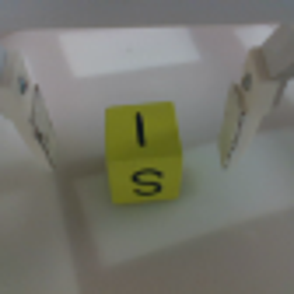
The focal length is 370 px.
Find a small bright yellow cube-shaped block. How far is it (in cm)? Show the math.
Location: (145, 148)
Edges: (143, 106), (143, 201)
Size in pixels = 201 - 106 = 95 px
Actual size ≈ 4.4 cm
Depth = focal length × actual size / size in pixels = 370 × 4.4 / 95 = 17.1 cm
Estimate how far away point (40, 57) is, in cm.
24.8
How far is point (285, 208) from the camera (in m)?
0.183
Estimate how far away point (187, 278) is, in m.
0.157
